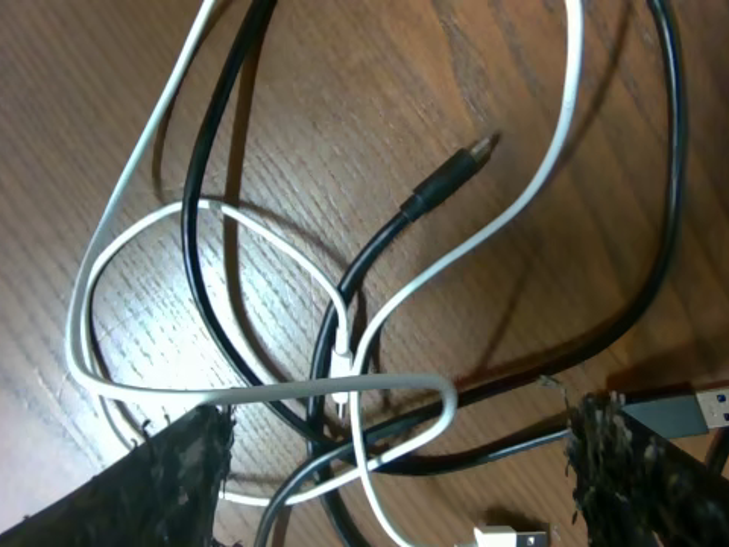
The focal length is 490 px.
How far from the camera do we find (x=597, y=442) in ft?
0.285

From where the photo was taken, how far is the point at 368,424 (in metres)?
0.175

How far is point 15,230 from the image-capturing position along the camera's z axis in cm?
17.8

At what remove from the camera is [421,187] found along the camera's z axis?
0.152 meters

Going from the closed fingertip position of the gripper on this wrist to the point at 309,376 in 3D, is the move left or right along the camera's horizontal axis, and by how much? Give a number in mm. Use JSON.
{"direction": "left", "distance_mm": 23}

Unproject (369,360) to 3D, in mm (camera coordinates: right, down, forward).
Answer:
(2, 30, 171)

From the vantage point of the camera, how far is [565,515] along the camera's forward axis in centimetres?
17.2

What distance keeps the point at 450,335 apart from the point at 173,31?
133 millimetres

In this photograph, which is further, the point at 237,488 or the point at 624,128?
the point at 237,488

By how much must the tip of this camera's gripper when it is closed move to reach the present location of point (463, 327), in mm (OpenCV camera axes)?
(30, -16, 69)

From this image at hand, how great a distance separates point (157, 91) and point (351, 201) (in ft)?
0.239

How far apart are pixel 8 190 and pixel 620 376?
8.63 inches

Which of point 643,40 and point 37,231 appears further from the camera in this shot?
point 37,231

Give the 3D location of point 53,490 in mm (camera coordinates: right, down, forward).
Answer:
(-122, 85, 198)

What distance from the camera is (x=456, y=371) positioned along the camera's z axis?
0.167 metres

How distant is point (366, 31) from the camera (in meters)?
0.150

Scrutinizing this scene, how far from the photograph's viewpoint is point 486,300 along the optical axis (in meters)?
0.161

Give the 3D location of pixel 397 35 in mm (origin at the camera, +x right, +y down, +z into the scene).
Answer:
(10, -73, 150)

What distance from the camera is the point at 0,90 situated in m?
0.169

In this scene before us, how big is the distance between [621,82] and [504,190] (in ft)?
0.152

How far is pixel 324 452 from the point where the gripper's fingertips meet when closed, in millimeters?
87

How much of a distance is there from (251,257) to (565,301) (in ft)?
0.346

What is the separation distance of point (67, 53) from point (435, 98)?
0.397 ft

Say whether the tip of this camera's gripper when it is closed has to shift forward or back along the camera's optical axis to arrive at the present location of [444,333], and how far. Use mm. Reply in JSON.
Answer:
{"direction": "forward", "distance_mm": 70}
